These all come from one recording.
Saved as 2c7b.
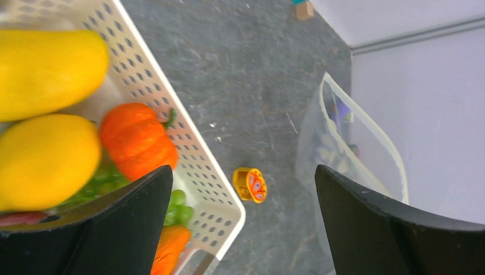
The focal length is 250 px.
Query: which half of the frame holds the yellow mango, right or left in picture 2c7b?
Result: left
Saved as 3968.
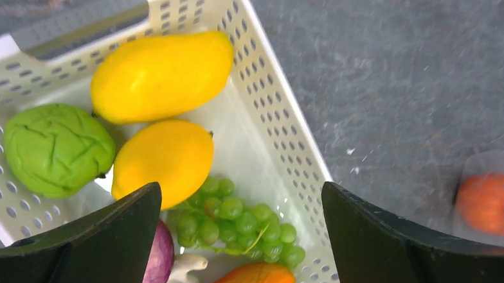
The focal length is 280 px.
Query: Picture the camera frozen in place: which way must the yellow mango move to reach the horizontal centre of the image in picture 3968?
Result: right
